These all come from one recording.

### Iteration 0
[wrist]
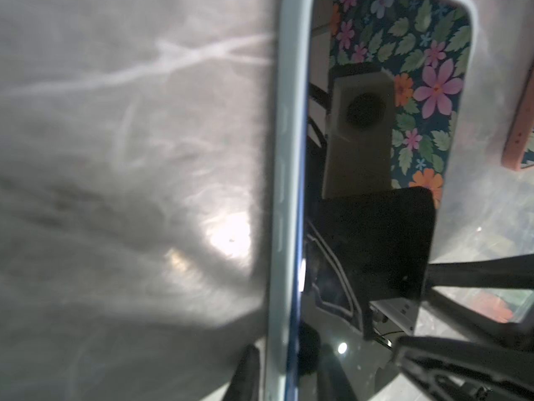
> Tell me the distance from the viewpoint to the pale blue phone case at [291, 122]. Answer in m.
0.070 metres.
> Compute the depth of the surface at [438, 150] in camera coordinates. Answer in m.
0.099 metres.

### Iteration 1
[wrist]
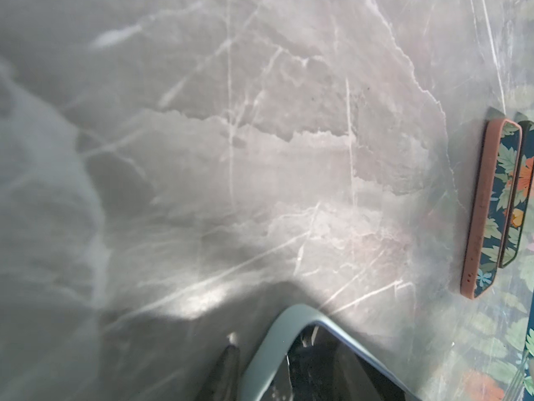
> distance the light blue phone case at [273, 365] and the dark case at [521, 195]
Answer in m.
0.345 metres.
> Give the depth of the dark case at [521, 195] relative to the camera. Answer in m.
0.289 metres.
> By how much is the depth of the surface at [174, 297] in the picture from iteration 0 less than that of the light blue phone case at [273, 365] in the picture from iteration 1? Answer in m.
0.024 metres.
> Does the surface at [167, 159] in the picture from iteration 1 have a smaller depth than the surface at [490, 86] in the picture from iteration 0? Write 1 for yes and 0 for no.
1
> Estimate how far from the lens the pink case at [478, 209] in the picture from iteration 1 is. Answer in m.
0.225 metres.
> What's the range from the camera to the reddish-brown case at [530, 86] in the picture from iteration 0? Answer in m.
0.159 metres.
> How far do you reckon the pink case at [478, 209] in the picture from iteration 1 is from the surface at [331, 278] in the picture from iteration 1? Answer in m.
0.183 metres.
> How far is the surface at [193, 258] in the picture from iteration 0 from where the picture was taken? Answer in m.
0.074 metres.
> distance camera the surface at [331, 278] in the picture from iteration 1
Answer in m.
0.125 metres.
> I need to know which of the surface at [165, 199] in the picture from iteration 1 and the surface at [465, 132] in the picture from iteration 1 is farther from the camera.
The surface at [465, 132] in the picture from iteration 1.
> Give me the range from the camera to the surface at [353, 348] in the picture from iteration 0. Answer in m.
0.110 metres.
